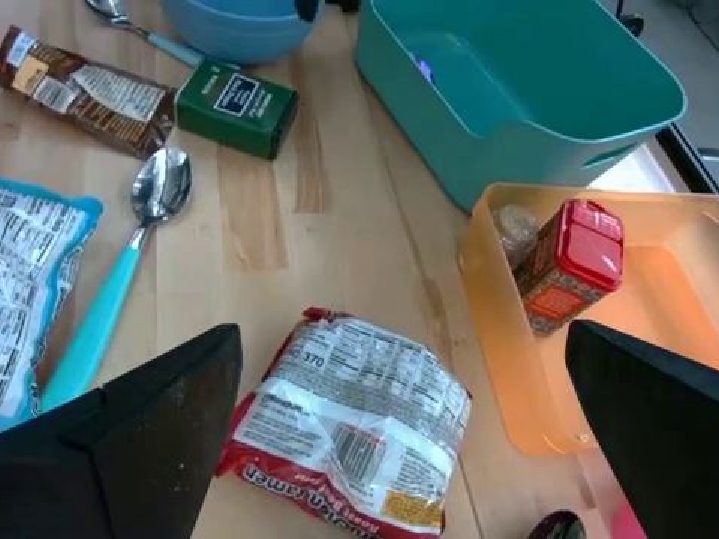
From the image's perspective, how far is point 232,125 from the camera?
371 mm

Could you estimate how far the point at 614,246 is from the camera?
12.77 inches

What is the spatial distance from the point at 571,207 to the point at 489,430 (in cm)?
16.2

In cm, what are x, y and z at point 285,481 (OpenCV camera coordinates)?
(-3.9, 11.1, 25.8)

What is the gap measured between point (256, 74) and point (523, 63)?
273mm

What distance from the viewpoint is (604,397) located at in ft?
0.303

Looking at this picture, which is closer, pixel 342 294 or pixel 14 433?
pixel 14 433

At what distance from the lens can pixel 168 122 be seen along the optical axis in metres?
0.387

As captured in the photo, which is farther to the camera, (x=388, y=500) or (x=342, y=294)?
(x=342, y=294)

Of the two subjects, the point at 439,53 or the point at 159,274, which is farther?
the point at 439,53

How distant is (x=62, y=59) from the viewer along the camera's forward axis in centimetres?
36.7

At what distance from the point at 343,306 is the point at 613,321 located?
0.229m

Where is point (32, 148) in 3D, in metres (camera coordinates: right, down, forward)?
(-0.229, -0.084, 0.345)

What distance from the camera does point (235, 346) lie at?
104 mm

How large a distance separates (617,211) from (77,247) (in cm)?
40.1

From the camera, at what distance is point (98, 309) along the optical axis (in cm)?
28.8

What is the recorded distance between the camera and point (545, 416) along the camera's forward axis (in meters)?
0.289

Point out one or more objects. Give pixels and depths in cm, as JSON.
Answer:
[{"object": "red noodle packet", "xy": [349, 419], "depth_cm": 26.7}]
